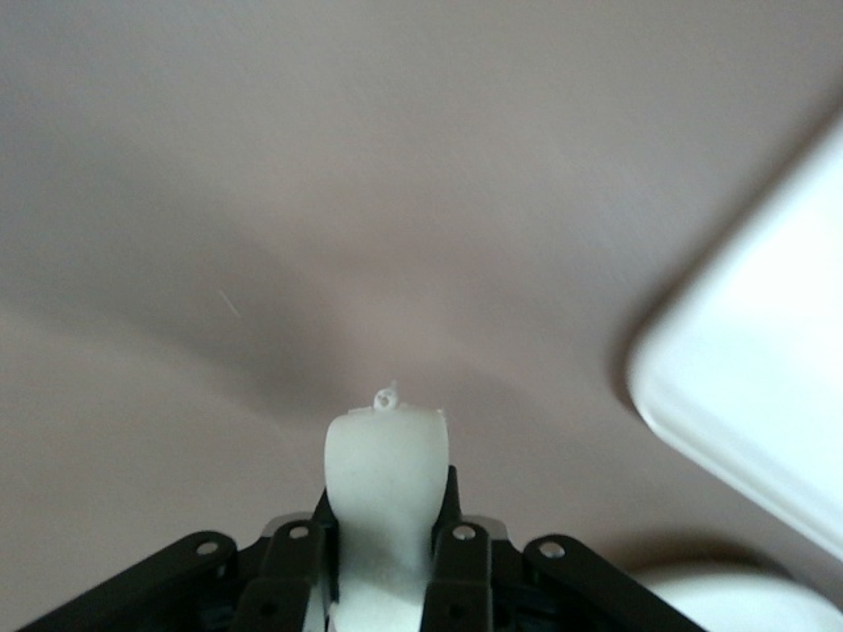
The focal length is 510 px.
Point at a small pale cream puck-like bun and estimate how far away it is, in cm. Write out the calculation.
Pixel: (385, 448)
Opposite edges: (332, 508), (439, 508)
Size in pixels = 439 − 332 = 107 px
True size ≈ 2.7 cm
Distance = focal length × true size / size in pixels = 510 × 2.7 / 107 = 12.9 cm
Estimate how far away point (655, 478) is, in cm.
25.5
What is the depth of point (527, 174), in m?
0.196
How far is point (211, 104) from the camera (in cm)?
18.0
